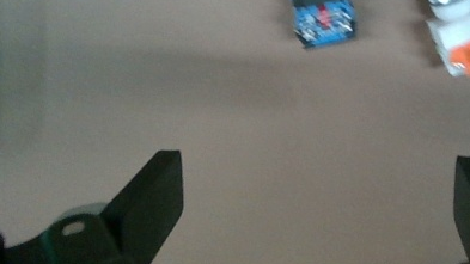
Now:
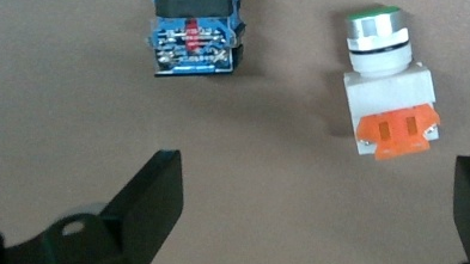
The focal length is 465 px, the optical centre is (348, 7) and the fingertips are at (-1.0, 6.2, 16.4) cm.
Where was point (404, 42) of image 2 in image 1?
out of view
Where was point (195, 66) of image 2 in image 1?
[329, 36]
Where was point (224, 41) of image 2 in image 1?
[345, 14]
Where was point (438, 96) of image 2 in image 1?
out of view
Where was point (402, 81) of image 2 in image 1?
out of view
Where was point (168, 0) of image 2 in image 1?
out of view
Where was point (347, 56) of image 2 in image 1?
[428, 8]
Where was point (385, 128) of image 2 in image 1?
[468, 53]
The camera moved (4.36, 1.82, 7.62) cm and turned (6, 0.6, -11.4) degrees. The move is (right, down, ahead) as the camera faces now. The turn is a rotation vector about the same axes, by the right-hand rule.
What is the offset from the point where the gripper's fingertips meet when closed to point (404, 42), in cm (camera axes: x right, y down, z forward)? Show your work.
In image 1: out of view, so can't triangulate
Depth ≈ 19.9 cm
Right of the camera = (x - centre x) * depth / focal length = (404 - 348) * 19.9 / 465 = 2.4 cm
Down from the camera = (y - centre y) * depth / focal length = (42 - 7) * 19.9 / 465 = 1.5 cm
Offset = (right, down, depth) - fingertips = (2.4, 1.5, 19.9) - (-1.0, 6.2, 16.4) = (3.4, -4.7, 3.5) cm
Between the fingers? no
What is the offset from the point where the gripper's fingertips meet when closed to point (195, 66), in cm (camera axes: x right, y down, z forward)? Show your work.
In image 1: (329, 36)
Lens distortion: small
Without the rotation = (329, 36) rotated by (-6, -0.6, 11.4) degrees = (314, 80)
Disparity in x = 314 - 195 = 119 px
Pixels from centre = 314 - 348 = -34 px
Depth = (focal length * move right - pixels from centre * move ahead) / disparity = (465 * 4.36 - (-34) * 7.62) / 119 = (2027.4 - (-259.08)) / 119 = 2286.48 / 119 = 19.2 cm
Right of the camera = (x - centre x) * depth / focal length = (195 - 348) * 19.2 / 465 = -6.3 cm
Down from the camera = (y - centre y) * depth / focal length = (66 - 7) * 19.2 / 465 = 2.4 cm
Offset = (right, down, depth) - fingertips = (-6.3, 2.4, 19.2) - (-1.0, 6.2, 16.4) = (-5.3, -3.8, 2.8) cm
Between the fingers? no
